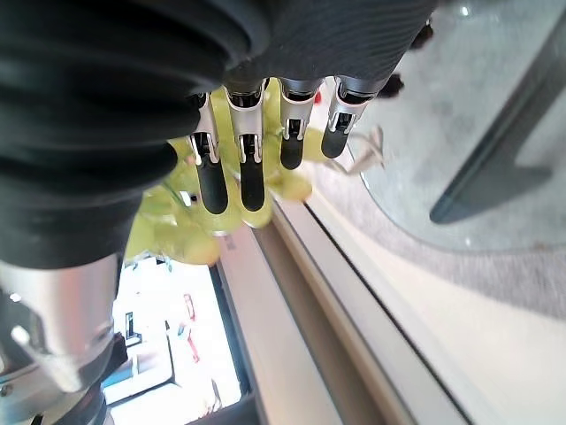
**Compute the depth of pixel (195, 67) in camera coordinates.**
Roughly 59 mm.

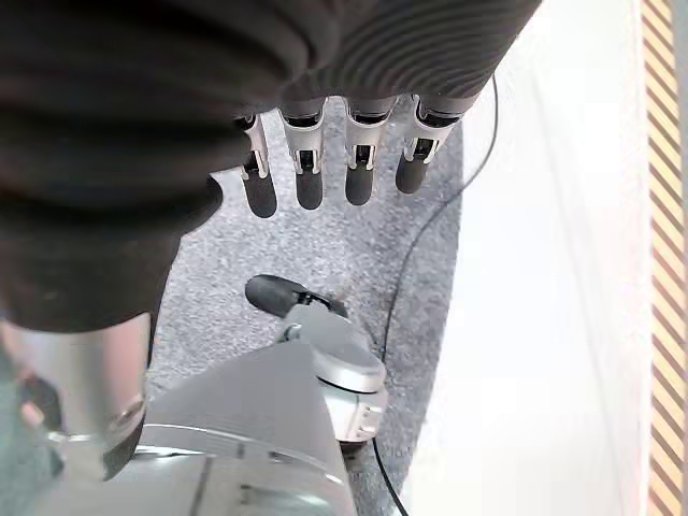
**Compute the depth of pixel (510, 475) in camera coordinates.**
Roughly 705 mm.

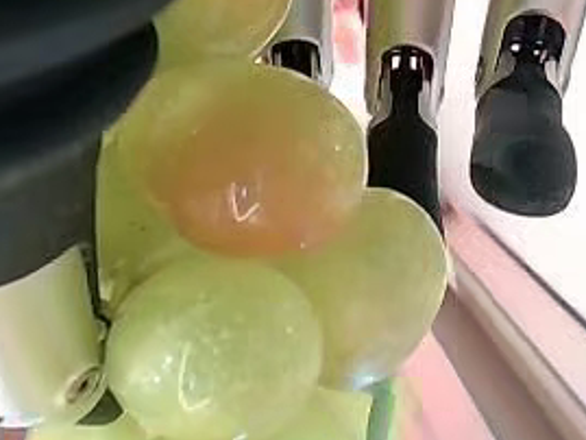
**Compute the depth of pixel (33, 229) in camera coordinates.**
Roughly 64 mm.

